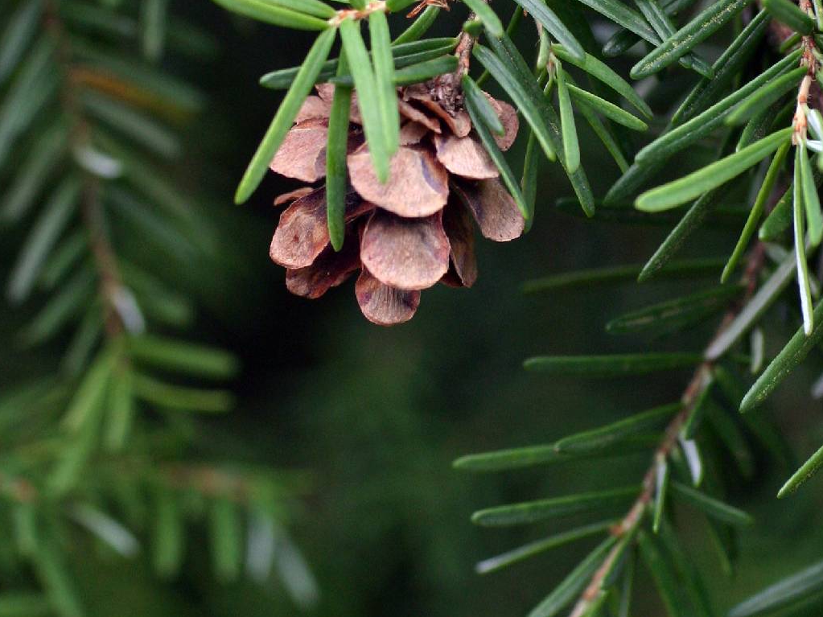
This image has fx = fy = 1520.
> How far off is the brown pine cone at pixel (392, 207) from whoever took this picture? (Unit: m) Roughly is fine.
Roughly 0.11 m from the viewpoint.
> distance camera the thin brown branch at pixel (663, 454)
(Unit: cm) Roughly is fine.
That's 14 cm.
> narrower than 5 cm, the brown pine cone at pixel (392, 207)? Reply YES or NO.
YES
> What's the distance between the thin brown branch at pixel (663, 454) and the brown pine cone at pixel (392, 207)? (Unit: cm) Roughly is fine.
They're about 5 cm apart.
